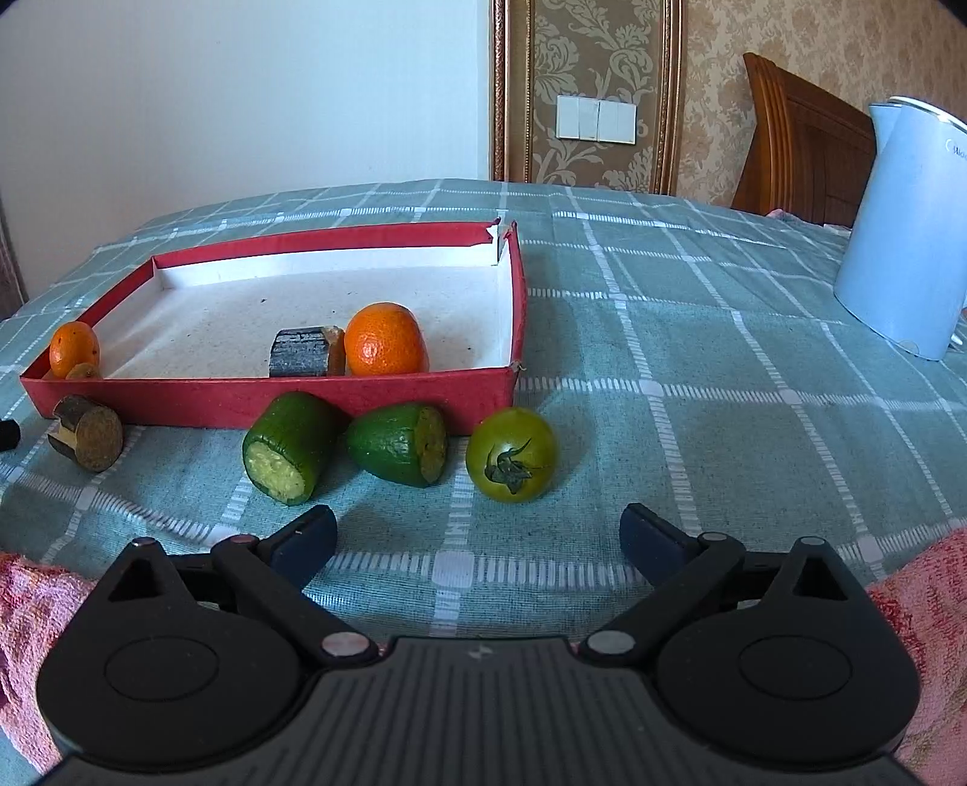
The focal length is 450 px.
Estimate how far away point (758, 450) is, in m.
0.18
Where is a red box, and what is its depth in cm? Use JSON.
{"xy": [458, 277], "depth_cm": 31.2}
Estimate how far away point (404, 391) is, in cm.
17.1
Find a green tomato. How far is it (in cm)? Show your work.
Pixel: (512, 451)
Opposite edges: (490, 497), (533, 412)
Size in the image = √((533 − 490)² + (497 − 412)²) = 95 px
Actual size ≈ 3.3 cm
Depth = focal length × actual size ÷ size in the image = 450 × 3.3 ÷ 95 = 15.6 cm
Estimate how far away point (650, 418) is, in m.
0.20
